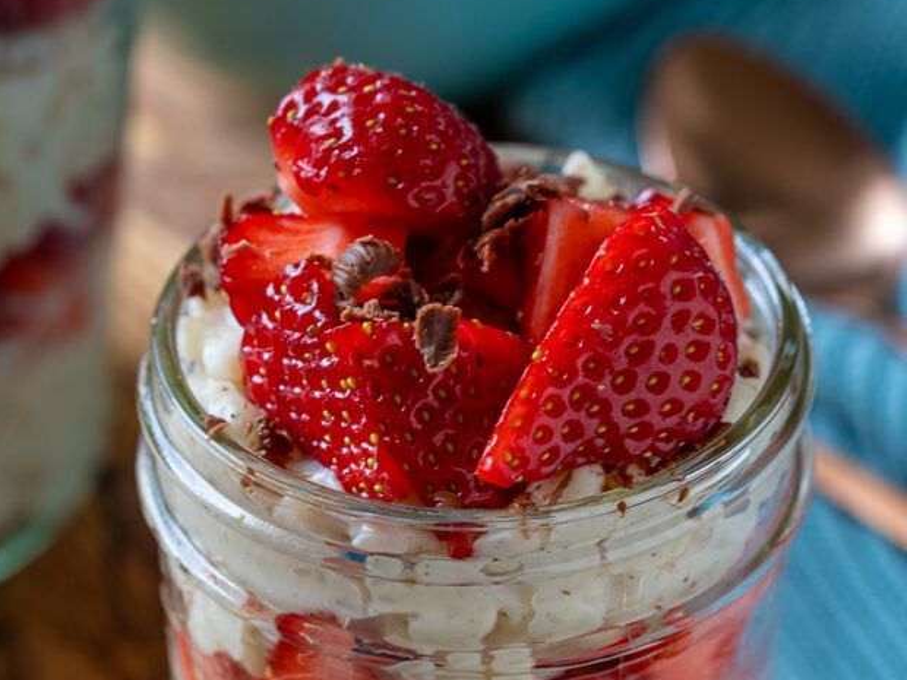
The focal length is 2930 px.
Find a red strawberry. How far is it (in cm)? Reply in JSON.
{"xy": [378, 392], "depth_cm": 33.4}
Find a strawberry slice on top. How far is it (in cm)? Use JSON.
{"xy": [623, 361], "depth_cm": 33.2}
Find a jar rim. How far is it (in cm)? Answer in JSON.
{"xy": [647, 489], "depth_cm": 33.4}
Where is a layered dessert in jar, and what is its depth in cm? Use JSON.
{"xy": [471, 625], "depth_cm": 33.8}
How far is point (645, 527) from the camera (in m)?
0.336
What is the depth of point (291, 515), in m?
0.339
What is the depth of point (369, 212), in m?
0.351
